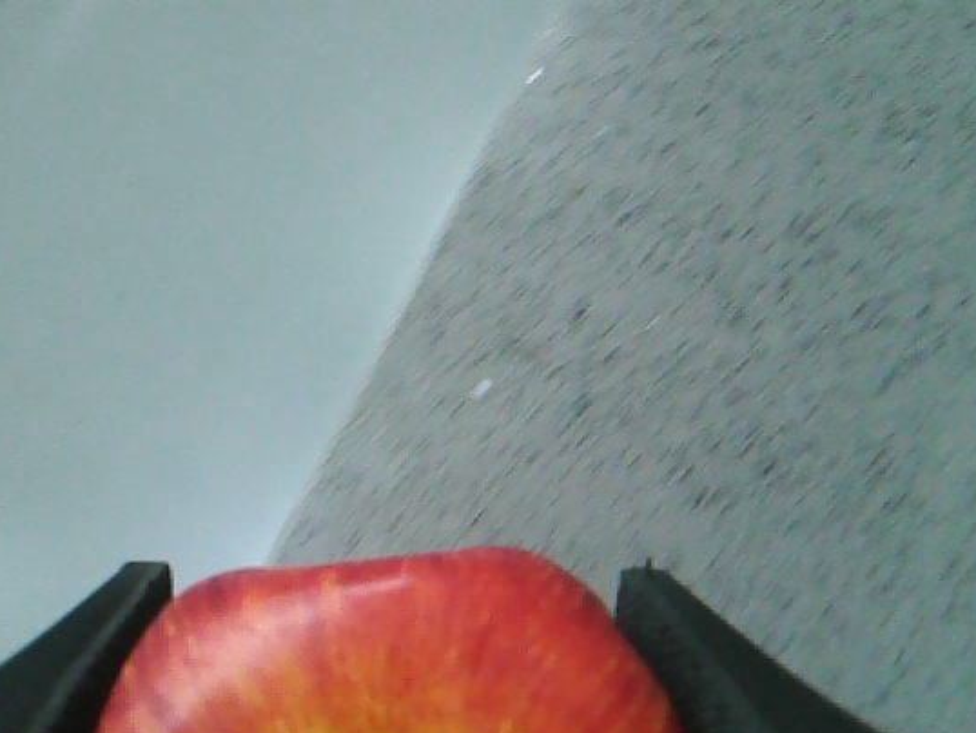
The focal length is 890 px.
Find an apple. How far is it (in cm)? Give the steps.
Location: (430, 712)
Endpoints: (106, 709), (672, 709)
Apparent span = 672 - 106 = 566 px
True span ~ 5.6 cm
Distance = focal length * true span / apparent span = 890 * 5.6 / 566 = 8.8 cm
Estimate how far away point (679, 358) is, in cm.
27.4
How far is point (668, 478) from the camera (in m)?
0.258
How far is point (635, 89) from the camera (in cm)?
32.2
